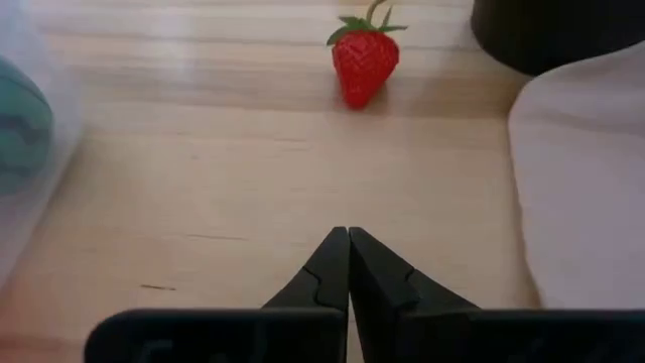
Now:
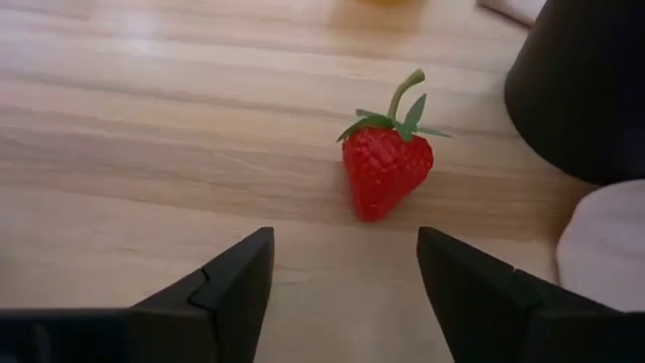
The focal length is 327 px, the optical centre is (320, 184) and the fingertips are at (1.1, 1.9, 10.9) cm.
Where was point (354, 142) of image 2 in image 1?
[338, 43]
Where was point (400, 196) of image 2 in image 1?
[376, 82]
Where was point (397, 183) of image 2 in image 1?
[371, 68]
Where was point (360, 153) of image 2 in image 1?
[342, 49]
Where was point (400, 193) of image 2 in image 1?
[375, 79]
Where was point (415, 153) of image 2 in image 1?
[382, 44]
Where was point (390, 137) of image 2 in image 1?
[363, 34]
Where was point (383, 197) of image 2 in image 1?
[362, 82]
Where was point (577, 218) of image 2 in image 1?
[524, 97]
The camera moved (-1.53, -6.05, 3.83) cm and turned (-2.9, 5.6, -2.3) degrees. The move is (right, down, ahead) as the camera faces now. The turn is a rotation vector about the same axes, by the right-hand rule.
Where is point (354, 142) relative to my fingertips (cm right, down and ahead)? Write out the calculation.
In image 1: (338, 43)
Lens distortion: small
Without the rotation = (338, 43) rotated by (2.9, -5.6, 2.3) degrees = (312, 23)
Shift in y = 23 - 142 = -119 px
Pixels from centre = 23 - 184 = -161 px
Depth = (focal length · move down - pixels from centre · move ahead) / shift = (327 · (-6.05) - (-161) · 3.83) / (-119) = (-1978.35 - (-616.63)) / (-119) = -1361.72 / (-119) = 11.4 cm
Right of the camera = (x - centre x) · depth / focal length = (354 - 320) · 11.4 / 327 = 1.2 cm
Down from the camera = (y - centre y) · depth / focal length = (142 - 184) · 11.4 / 327 = -1.5 cm
Offset = (right, down, depth) - fingertips = (1.2, -1.5, 11.4) - (1.1, 1.9, 10.9) = (0.1, -3.4, 0.5) cm
Would the fingertips close on that exact spot? no
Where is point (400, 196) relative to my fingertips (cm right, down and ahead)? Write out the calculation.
In image 1: (376, 82)
Lens distortion: small
Without the rotation = (376, 82) rotated by (2.9, -5.6, 2.3) degrees = (349, 67)
Shift in y = 67 - 196 = -129 px
Pixels from centre = 67 - 184 = -117 px
Depth = (focal length · move down - pixels from centre · move ahead) / shift = (327 · (-6.05) - (-117) · 3.83) / (-129) = (-1978.35 - (-448.11)) / (-129) = -1530.24 / (-129) = 11.9 cm
Right of the camera = (x - centre x) · depth / focal length = (400 - 320) · 11.9 / 327 = 2.9 cm
Down from the camera = (y - centre y) · depth / focal length = (196 - 184) · 11.9 / 327 = 0.4 cm
Offset = (right, down, depth) - fingertips = (2.9, 0.4, 11.9) - (1.1, 1.9, 10.9) = (1.8, -1.5, 1.0) cm
Would the fingertips close on that exact spot? maybe
